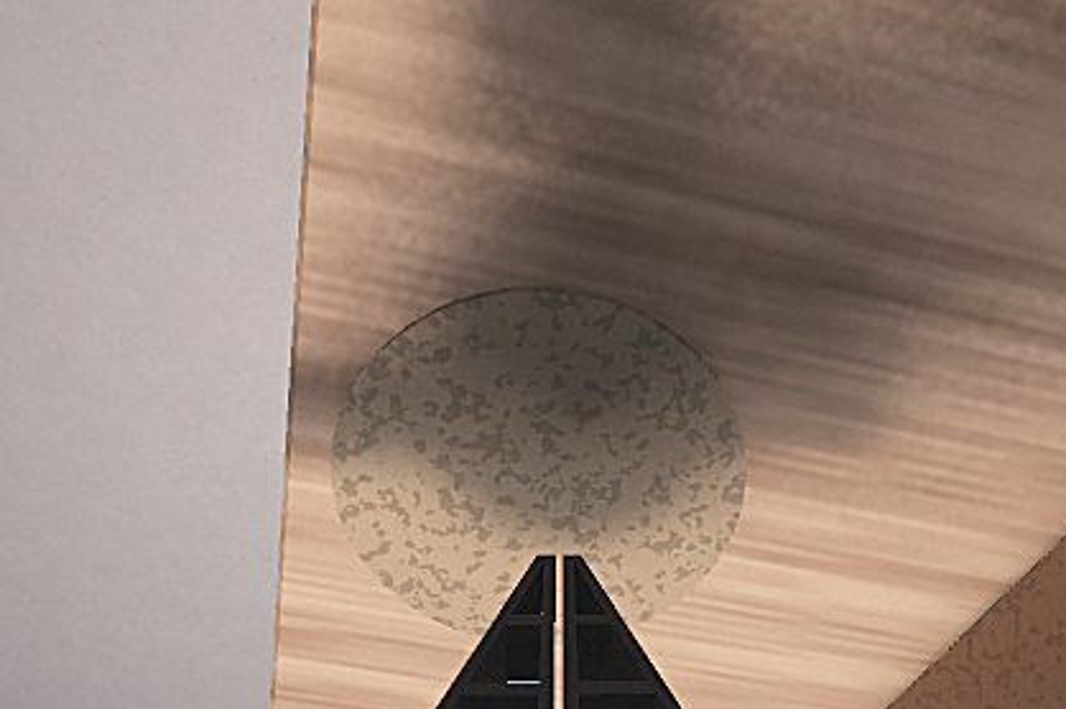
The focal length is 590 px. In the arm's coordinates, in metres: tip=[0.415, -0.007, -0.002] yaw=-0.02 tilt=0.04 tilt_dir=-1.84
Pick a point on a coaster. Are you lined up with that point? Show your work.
Coaster: pixel (536, 455)
Where the gripper would land: (561, 459)
Offset right in the image ≈ -0.005 m
Offset up in the image ≈ 0.002 m
Image right, in the arm's axes = (cos(yaw), sin(yaw)) = (cos(-0.02), sin(-0.02)) = (1.000, -0.020)
Image up, in the arm's axes = (-sin(yaw), cos(yaw)) = (0.020, 1.000)
Move = offset right * image right + offset up * image up = -0.005 * (1.000, -0.020) + 0.002 * (0.020, 1.000) = (-0.005, 0.002) m
Target = tip + move = (0.415, -0.007) + (-0.005, 0.002) = (0.410, -0.005) m
Distance to move = sqrt((-0.005)^2 + 0.002^2) = 0.005 m
Lined up (within 0.02 m)? 0.005 < 0.02, so yes
